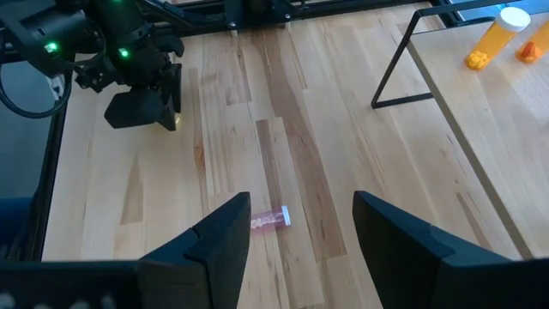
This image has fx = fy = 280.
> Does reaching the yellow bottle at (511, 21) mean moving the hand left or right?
From what I can see, right.
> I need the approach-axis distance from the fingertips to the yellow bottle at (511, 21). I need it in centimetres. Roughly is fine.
I'd say 19cm.
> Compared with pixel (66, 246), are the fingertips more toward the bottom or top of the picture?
The fingertips are closer to the top edge than pixel (66, 246).
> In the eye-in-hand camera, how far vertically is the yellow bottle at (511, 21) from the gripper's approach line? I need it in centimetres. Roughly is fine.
Moving 8cm up aligns it.
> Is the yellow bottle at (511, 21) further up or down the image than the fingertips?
The yellow bottle at (511, 21) is further up in the image.
